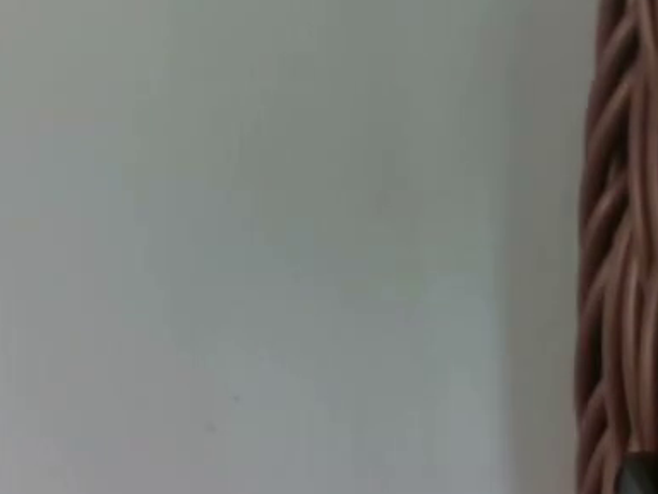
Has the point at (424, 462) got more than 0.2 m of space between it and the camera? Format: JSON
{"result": true}

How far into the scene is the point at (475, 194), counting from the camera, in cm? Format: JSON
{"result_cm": 25.4}

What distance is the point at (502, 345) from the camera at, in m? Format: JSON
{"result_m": 0.260}

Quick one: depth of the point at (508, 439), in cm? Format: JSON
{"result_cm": 26.2}

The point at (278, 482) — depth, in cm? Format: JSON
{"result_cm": 24.1}

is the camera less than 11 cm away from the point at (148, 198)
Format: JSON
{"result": false}

